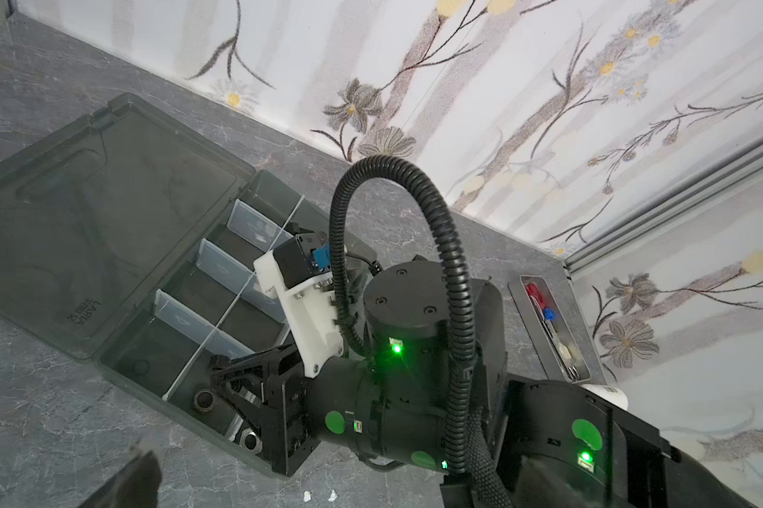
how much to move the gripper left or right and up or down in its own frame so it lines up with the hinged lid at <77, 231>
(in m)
Left by 0.271 meters / down by 0.049 meters.
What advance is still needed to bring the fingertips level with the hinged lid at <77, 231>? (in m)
0.300 meters.
